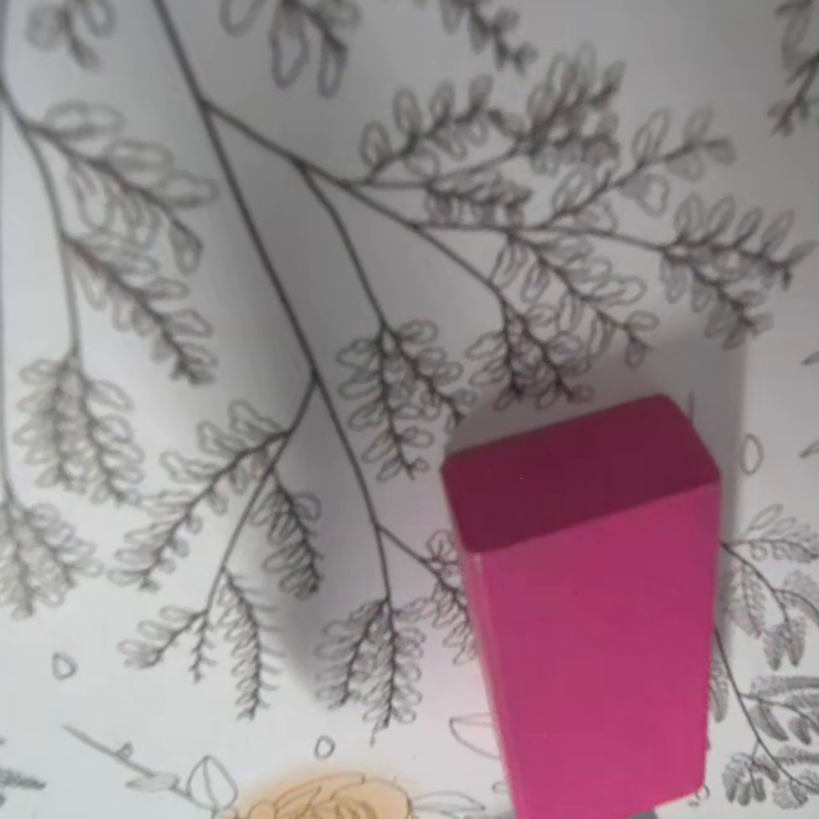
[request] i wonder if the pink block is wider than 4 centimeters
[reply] no
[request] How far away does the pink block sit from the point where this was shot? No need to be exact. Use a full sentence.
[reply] The range from the camera to the pink block is 9 centimeters.
